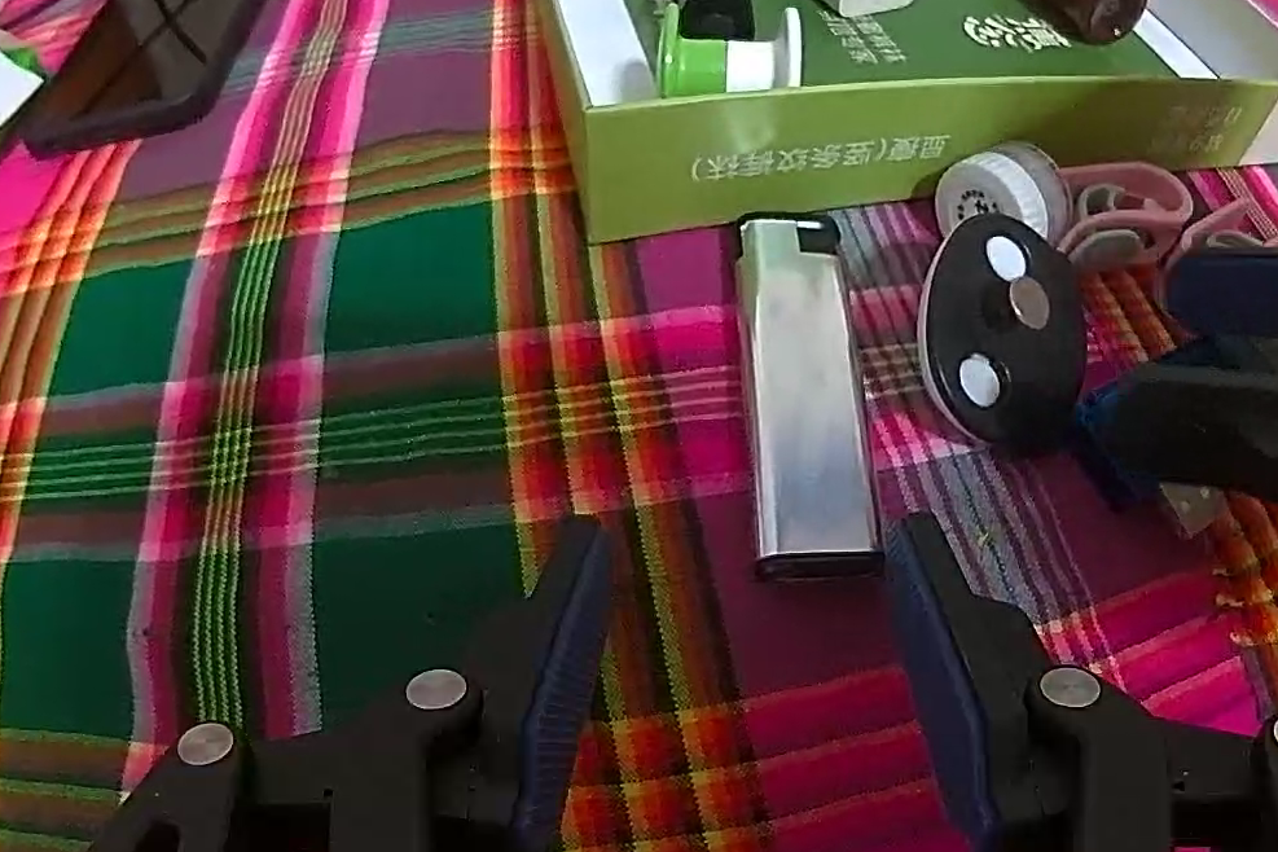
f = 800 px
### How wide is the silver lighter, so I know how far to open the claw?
The silver lighter has a width of 0.021m.

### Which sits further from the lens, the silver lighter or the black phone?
Between the black phone and the silver lighter, the one lying at greater depth is the black phone.

